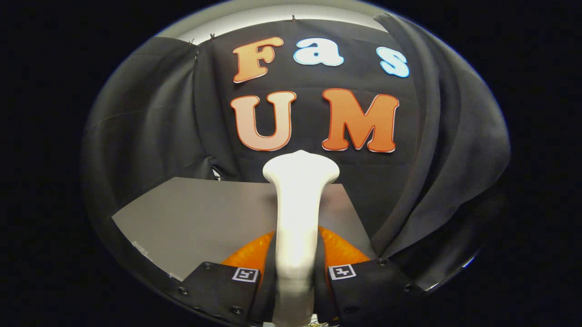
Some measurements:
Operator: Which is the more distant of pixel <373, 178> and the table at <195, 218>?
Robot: It's pixel <373, 178>.
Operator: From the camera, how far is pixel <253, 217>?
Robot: Close to 0.189 metres.
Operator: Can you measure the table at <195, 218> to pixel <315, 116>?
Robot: Roughly 0.608 metres in a straight line.
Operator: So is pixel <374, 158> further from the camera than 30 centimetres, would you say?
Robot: Yes.
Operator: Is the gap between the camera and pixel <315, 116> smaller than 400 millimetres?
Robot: No.
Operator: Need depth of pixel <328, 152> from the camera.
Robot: It's roughly 0.653 metres from the lens.
